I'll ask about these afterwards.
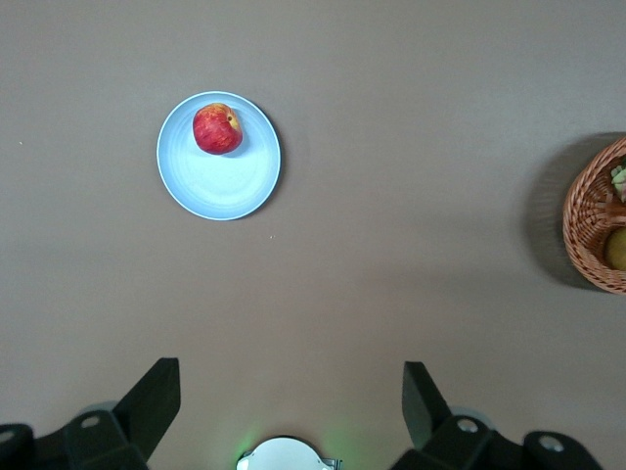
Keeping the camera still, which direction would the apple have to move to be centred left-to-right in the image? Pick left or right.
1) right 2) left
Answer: 1) right
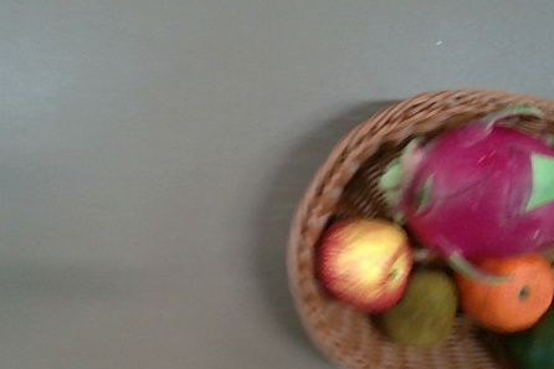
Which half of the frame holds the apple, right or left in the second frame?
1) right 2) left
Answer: 1) right
